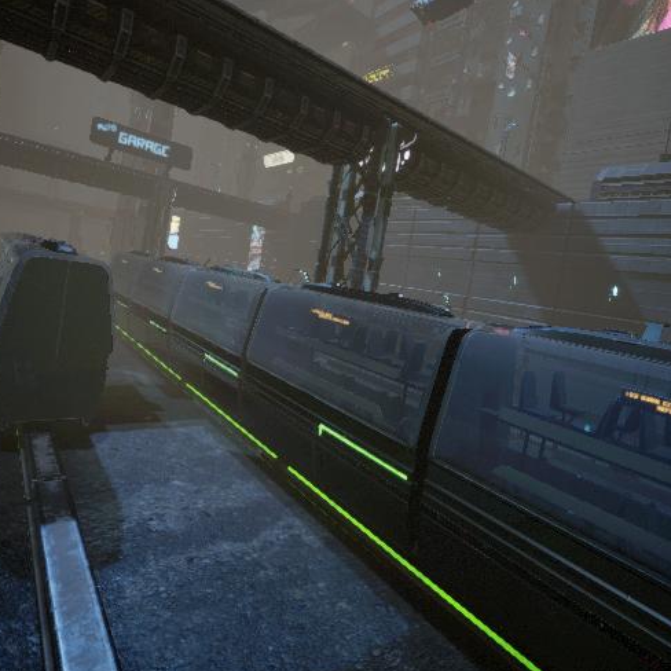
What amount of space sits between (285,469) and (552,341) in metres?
17.5

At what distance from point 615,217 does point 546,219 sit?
337 cm

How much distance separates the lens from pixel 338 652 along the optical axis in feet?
26.9

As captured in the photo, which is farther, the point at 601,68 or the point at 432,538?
the point at 601,68

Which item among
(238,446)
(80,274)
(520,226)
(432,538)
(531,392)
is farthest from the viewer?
(520,226)

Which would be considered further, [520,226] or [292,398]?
[520,226]

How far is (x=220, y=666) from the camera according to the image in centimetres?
762

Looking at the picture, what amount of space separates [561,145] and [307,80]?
1331 inches

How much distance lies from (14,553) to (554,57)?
51.6 m

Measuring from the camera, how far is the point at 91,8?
10335 mm

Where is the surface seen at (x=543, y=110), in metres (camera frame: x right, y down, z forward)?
(20.13, -21.74, 40.16)

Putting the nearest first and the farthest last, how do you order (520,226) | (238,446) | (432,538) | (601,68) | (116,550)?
(432,538)
(116,550)
(238,446)
(520,226)
(601,68)

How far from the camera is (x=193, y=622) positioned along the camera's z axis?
841 centimetres

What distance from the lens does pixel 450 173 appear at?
18815 millimetres

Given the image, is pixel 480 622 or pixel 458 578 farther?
pixel 480 622

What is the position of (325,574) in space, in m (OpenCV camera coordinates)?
(-0.20, 5.26, 10.22)

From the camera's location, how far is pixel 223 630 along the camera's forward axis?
27.3 ft

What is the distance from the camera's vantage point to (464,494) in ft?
27.1

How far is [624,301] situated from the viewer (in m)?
21.6

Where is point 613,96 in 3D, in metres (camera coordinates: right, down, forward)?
(21.64, -18.55, 32.01)

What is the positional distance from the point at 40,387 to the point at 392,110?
1480cm

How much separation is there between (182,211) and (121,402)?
6615 cm

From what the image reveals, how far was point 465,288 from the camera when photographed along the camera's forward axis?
1154 inches
